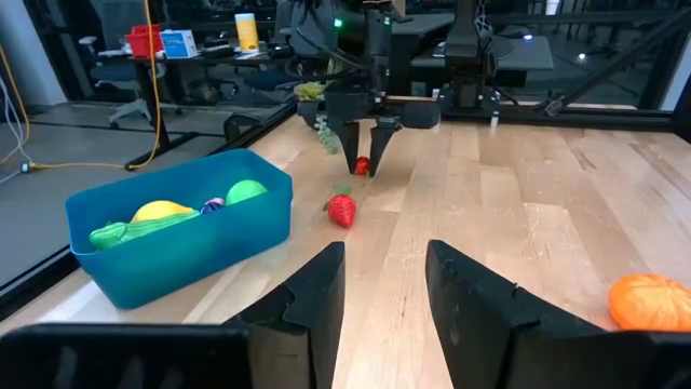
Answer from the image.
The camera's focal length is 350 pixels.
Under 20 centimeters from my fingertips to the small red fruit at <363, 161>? Nope
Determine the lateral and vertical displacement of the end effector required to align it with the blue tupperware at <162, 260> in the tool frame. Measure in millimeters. left by 164, down by 91
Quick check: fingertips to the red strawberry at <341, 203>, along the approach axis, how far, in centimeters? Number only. 25.8
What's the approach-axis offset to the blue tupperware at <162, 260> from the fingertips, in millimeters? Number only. 155
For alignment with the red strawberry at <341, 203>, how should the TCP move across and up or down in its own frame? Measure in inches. left by 0.7, down by 3.1
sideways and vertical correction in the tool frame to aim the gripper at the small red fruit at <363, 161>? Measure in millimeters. right by 9, down by 64
